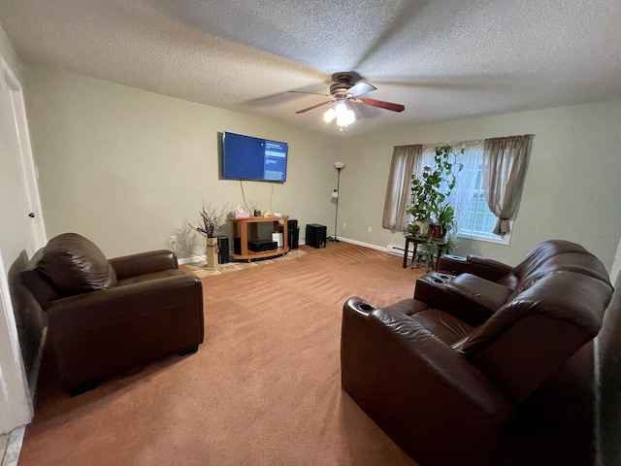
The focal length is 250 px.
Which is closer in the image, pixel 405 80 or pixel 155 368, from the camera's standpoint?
pixel 155 368

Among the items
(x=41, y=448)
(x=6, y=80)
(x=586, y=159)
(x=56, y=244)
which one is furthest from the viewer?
(x=586, y=159)

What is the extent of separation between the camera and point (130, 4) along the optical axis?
5.24ft

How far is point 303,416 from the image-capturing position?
1369mm

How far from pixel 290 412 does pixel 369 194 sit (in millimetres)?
4422

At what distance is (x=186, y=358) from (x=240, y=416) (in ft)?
2.18

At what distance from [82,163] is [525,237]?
5796 millimetres

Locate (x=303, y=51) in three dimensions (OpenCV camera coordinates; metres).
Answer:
(-0.06, -1.52, 2.06)

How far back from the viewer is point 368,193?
17.1 ft

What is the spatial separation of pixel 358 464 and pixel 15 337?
1770 millimetres

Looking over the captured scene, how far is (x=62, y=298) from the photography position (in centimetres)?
138

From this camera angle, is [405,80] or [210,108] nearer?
[405,80]

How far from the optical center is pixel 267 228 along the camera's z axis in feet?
15.2

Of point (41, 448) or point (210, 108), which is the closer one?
point (41, 448)

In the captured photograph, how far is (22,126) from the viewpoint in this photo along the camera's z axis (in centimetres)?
242

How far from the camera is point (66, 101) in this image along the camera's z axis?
270 cm

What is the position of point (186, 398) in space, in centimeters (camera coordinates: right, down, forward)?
(-73, 98, 145)

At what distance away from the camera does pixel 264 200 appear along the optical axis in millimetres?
4555

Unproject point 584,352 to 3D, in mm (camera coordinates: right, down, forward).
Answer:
(2236, 978, 2000)

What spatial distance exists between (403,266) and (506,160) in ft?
6.80

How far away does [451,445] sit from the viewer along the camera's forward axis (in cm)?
95

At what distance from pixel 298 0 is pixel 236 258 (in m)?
3.25

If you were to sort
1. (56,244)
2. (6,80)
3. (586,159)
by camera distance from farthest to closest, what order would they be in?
(586,159) → (6,80) → (56,244)
